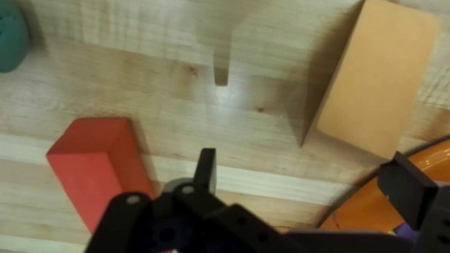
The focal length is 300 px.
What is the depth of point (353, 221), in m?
0.216
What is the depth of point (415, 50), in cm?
13.7
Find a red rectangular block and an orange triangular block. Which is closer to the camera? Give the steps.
Red rectangular block: at (89, 172), depth: about 17.6 cm
Orange triangular block: at (378, 79), depth: about 13.6 cm
Comparison: 13.6 < 17.6
Answer: orange triangular block
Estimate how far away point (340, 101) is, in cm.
13.7
